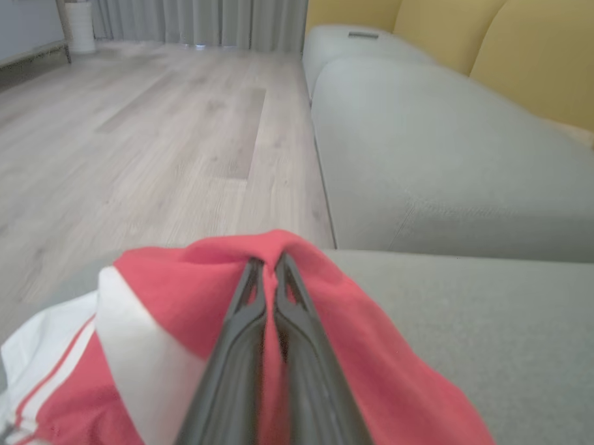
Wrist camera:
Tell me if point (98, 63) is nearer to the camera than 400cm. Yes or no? yes
